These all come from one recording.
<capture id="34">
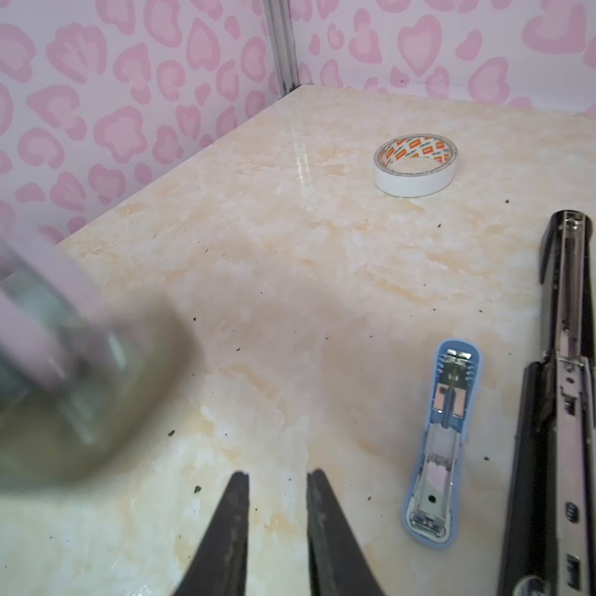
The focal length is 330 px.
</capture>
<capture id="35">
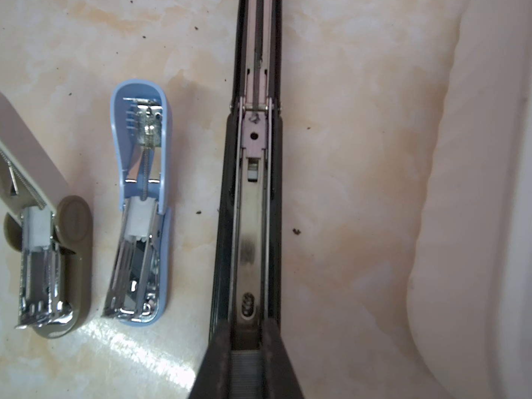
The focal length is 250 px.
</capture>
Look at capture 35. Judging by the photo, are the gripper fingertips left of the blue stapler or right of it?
Right.
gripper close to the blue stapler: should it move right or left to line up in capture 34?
Right.
